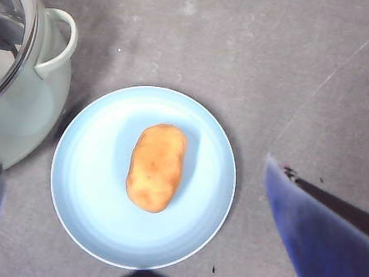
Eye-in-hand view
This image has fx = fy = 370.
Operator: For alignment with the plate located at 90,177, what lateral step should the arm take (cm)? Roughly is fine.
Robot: 5 centimeters to the left.
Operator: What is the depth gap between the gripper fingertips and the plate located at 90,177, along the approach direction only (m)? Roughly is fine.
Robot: Approx. 0.25 meters.
